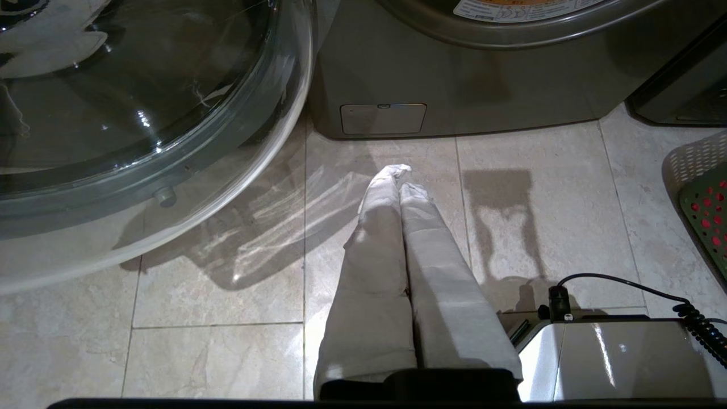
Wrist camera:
How far is point <444, 96> from where the picture was taken?
664mm
Looking at this photo, what's the depth of point <180, 254>?
744mm
Looking at this photo, is point <586, 37> farther from the camera than point <619, 255>?
no
how far is point <619, 255> from point <349, 142> in real life
605mm
Could you work out the distance between point <180, 254> and point <721, 119>?
1182mm
How much distance separates the camera from point <270, 298>?
715mm
